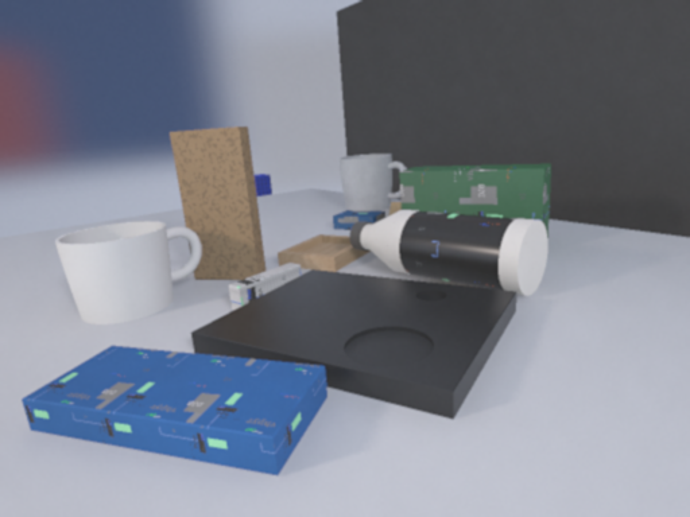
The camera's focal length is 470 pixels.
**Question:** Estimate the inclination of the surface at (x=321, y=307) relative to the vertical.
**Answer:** 90°

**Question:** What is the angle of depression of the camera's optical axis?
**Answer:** 16°

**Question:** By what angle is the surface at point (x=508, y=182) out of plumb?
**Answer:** 0°

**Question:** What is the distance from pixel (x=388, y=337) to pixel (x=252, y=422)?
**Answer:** 114 mm

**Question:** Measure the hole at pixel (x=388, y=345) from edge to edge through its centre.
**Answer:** 53 mm

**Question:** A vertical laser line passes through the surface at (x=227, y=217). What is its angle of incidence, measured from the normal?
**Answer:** 90°

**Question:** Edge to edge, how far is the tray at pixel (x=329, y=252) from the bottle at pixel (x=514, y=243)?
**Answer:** 9 mm

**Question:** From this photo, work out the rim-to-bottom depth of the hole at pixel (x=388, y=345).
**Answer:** 3 mm

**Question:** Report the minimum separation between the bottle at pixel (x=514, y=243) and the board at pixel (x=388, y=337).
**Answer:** 12 mm

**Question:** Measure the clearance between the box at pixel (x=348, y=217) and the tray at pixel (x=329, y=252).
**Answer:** 88 mm

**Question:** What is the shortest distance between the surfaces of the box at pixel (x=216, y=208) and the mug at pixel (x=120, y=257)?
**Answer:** 9 mm

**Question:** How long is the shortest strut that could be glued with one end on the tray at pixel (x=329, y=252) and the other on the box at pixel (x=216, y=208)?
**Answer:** 28 mm

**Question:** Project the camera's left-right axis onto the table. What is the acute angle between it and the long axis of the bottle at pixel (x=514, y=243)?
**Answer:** 42°

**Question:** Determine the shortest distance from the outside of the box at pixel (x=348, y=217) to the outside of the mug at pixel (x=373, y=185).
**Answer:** 85 mm

